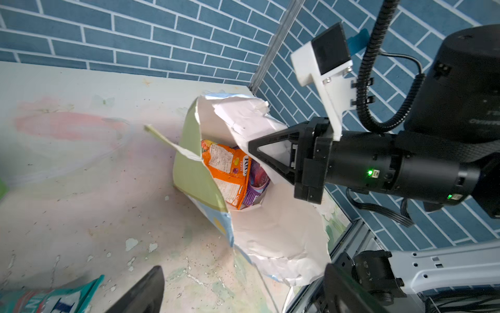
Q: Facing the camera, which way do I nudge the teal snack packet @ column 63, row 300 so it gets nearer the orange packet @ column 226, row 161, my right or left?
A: left
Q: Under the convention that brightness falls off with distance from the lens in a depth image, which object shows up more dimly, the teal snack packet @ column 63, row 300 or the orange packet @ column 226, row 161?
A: the orange packet
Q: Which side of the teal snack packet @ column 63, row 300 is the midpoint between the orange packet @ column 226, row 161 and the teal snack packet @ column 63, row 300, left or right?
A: right
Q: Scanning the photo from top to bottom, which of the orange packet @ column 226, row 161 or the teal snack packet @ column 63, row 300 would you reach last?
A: the teal snack packet
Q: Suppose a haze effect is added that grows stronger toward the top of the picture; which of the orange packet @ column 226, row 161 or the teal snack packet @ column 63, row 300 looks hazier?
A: the orange packet
